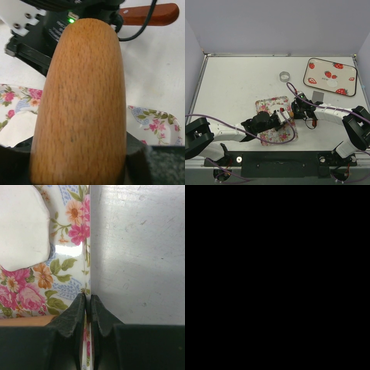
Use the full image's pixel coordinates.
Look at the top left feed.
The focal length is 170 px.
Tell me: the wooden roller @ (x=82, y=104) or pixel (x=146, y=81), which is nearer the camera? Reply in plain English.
That would be the wooden roller @ (x=82, y=104).

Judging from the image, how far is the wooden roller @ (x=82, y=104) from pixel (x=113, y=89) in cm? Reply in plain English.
roughly 1.6 cm

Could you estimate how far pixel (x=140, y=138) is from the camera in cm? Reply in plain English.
Maybe 22.0 cm.

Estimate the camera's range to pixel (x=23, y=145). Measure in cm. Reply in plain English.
About 7.3 cm.

